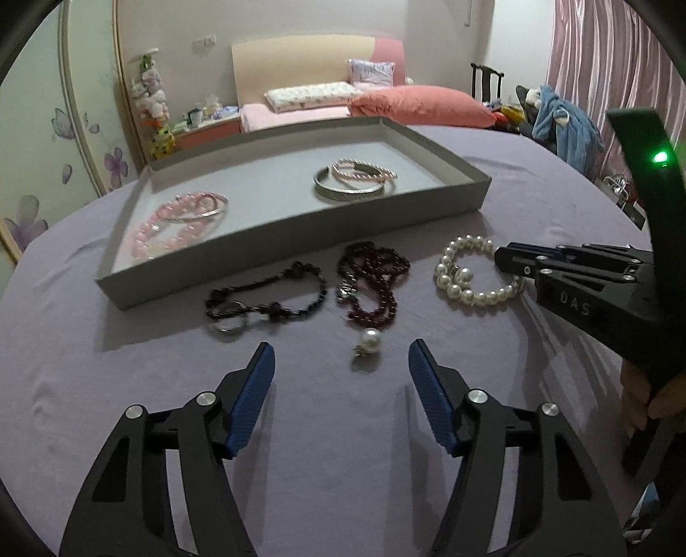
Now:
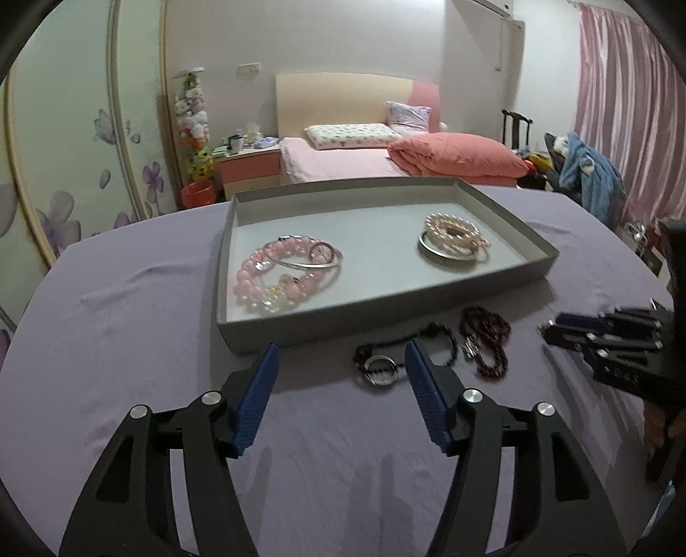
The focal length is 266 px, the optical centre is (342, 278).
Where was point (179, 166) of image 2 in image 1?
[142, 149]
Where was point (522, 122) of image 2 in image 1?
[493, 76]
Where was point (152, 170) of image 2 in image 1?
[114, 156]
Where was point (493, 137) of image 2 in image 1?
[459, 89]
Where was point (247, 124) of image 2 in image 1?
[206, 97]
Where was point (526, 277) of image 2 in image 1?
[448, 208]
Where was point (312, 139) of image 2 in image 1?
[272, 103]
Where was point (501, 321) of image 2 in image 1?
[396, 258]
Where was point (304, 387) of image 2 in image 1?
[164, 334]
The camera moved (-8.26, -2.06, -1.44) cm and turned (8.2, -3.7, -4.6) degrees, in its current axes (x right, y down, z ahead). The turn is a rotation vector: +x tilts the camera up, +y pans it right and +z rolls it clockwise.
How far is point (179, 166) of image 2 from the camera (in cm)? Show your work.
Match in image 1: (142, 149)
Lens distortion: too large to triangulate
Depth ≈ 170.2 cm
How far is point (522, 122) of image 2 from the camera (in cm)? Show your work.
Match in image 1: (493, 76)
Lens distortion: too large to triangulate
Depth ≈ 192.8 cm
